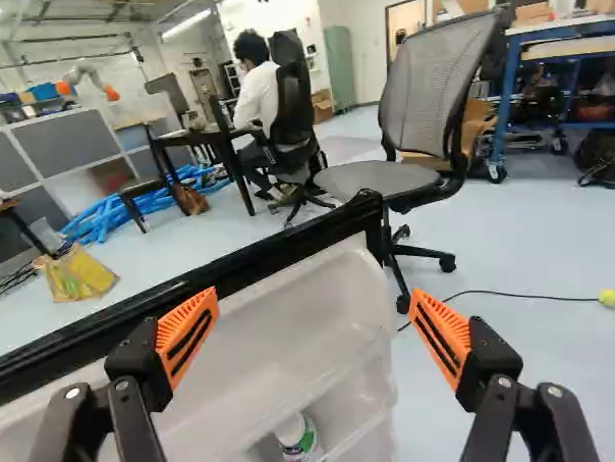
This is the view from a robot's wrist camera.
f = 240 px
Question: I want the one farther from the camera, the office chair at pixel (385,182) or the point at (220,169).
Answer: The point at (220,169)

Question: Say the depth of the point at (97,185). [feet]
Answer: 9 ft

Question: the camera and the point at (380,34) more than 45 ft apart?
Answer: No

